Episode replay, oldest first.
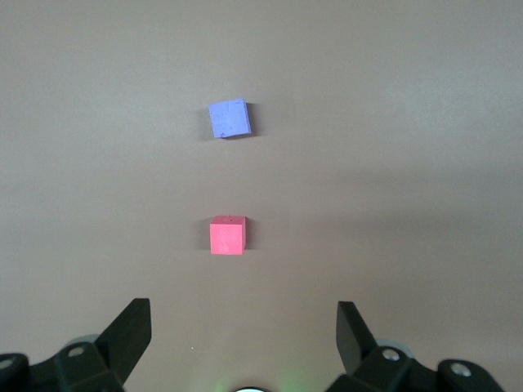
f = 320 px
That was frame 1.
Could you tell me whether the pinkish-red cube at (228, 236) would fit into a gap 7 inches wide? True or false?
true
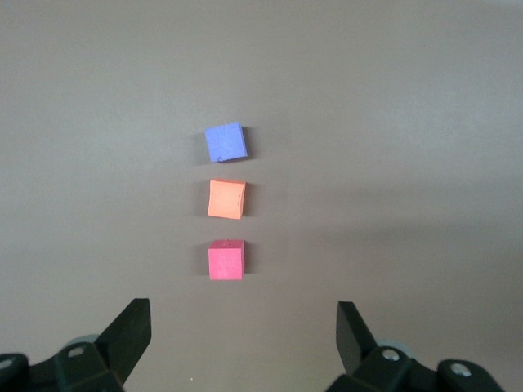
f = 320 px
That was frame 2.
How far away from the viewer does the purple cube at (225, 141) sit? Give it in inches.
21.5 inches
